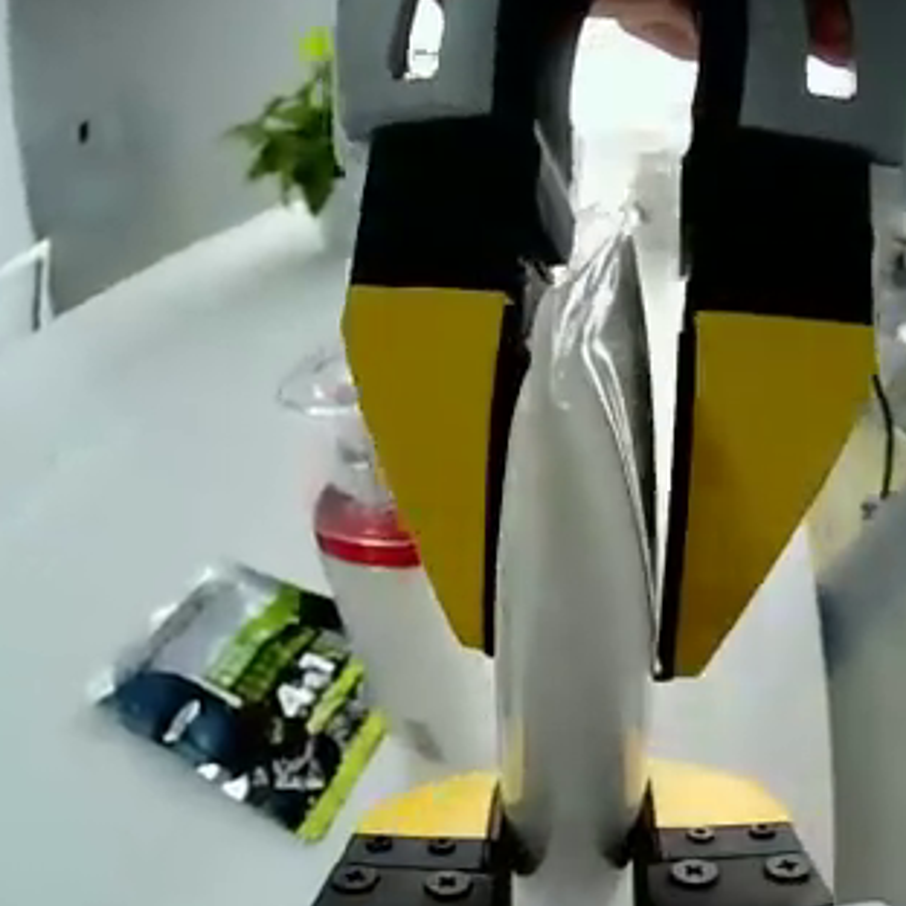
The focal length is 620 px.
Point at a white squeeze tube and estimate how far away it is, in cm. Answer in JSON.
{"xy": [579, 608], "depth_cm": 6.6}
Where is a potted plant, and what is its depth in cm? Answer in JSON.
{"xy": [294, 129], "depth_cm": 74.1}
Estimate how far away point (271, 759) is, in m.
0.225
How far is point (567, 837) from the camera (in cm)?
8.4
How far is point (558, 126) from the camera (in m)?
0.072
